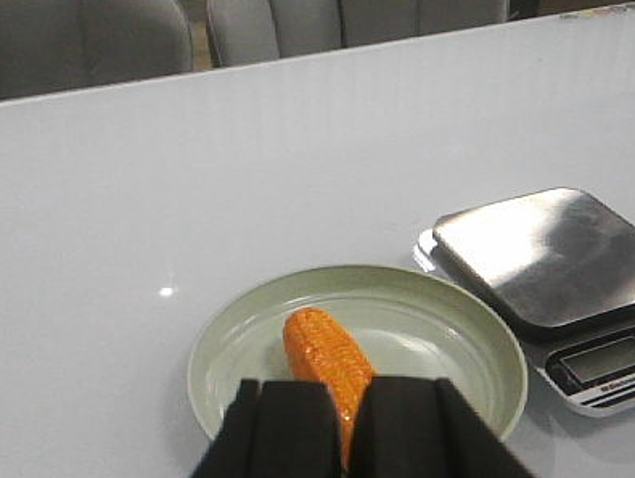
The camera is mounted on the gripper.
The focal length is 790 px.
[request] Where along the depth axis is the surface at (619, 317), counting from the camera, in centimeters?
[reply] 48.8 centimetres.
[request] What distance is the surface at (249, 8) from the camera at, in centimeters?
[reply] 116.9 centimetres.
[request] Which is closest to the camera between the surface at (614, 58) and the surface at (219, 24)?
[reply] The surface at (614, 58).
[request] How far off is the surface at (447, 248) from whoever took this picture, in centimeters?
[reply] 54.5 centimetres.
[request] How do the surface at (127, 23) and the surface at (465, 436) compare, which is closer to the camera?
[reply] The surface at (465, 436).
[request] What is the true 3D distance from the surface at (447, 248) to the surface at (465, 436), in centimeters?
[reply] 45.7 centimetres.
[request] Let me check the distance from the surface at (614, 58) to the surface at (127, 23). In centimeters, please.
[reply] 63.8 centimetres.
